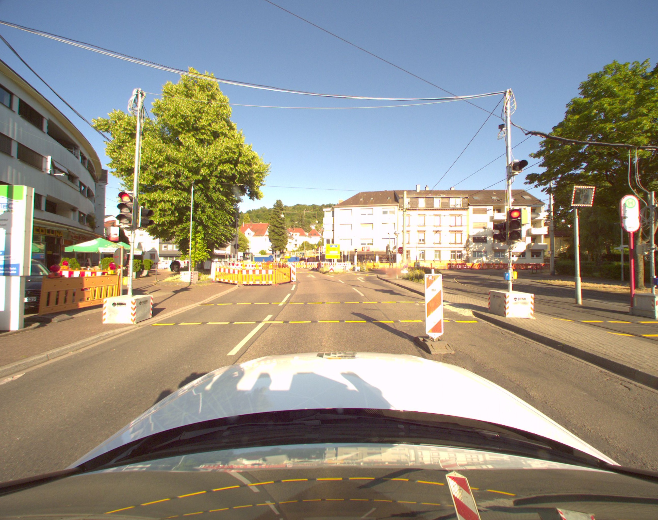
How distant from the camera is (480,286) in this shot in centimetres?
1529

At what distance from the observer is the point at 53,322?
239 inches

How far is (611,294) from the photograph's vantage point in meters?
11.9

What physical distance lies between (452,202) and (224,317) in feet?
163

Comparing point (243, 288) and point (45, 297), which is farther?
point (243, 288)

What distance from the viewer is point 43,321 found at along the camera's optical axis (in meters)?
6.09

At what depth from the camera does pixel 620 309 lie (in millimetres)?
8305

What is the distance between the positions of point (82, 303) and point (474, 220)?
53034 mm

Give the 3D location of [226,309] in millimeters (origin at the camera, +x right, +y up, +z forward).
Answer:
(-3454, -1617, 7963)

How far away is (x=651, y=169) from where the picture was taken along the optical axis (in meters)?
11.6

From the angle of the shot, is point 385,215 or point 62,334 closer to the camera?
point 62,334

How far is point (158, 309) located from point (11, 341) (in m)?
3.40

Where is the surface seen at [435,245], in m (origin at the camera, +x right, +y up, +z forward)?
(19.49, 2.37, 47.11)

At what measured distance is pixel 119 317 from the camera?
6.12 m

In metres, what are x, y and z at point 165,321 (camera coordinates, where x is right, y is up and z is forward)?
(-4.41, -1.63, 6.46)

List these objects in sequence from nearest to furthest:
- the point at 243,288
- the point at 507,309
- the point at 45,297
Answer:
1. the point at 507,309
2. the point at 45,297
3. the point at 243,288

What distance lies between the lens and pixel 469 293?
11.9 m

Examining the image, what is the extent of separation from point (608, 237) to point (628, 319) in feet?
88.7

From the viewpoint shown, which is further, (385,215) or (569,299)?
(385,215)

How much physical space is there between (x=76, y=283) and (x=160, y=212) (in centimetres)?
837

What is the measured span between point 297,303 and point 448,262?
44.6 metres

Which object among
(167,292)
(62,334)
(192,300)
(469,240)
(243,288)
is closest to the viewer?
(62,334)

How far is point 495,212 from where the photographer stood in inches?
1880
